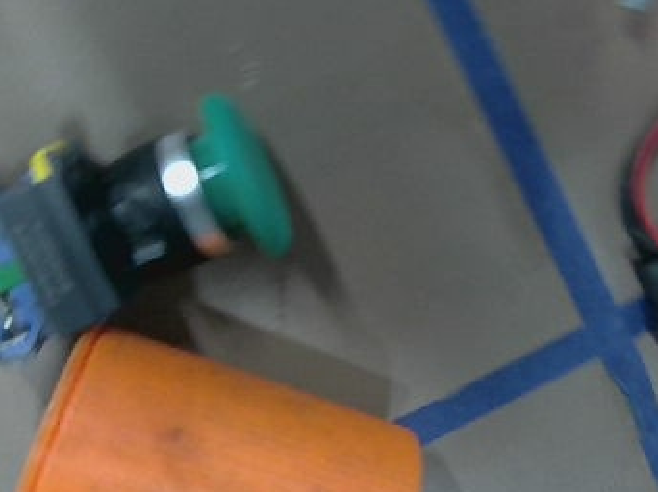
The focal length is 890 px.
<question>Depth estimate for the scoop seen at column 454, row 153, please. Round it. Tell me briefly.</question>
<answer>I can't see the scoop here.</answer>
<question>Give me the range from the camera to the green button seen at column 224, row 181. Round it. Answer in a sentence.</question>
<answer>The depth of the green button seen at column 224, row 181 is 8 inches.</answer>
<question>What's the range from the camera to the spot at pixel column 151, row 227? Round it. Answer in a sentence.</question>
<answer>From the look of it, the spot at pixel column 151, row 227 is 8 inches from the camera.</answer>
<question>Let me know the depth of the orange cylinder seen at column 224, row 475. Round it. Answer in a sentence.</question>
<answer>The z-distance from the camera to the orange cylinder seen at column 224, row 475 is 8 inches.</answer>
